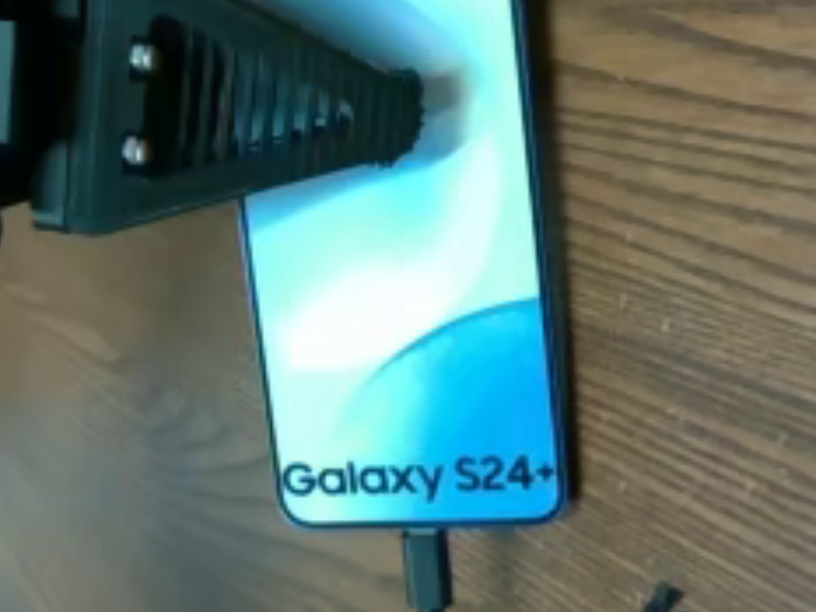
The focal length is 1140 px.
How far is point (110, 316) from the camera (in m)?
0.529
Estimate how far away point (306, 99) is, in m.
0.256
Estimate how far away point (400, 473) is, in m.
0.290
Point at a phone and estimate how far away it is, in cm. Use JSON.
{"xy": [397, 253], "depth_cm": 28.4}
